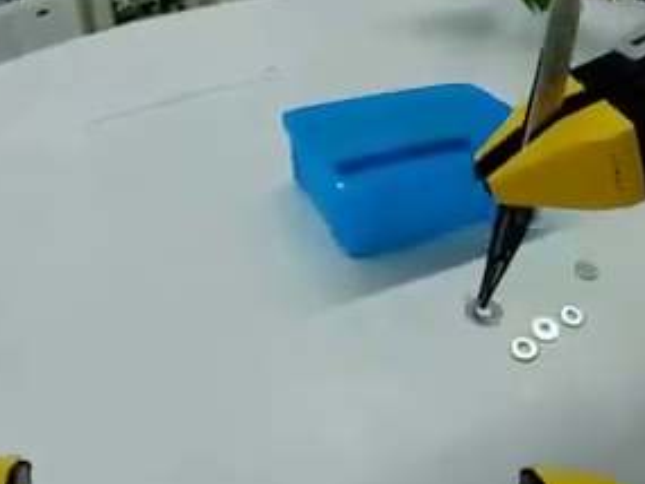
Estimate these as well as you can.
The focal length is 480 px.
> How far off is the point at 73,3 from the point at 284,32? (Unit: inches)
82.4 in
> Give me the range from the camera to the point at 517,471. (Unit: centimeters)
17.7 cm
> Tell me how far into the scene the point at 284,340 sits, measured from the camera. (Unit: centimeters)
24.1 cm
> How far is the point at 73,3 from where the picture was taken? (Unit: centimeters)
208.3 cm
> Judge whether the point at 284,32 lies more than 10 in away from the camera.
Yes
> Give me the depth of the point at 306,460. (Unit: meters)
0.189 m
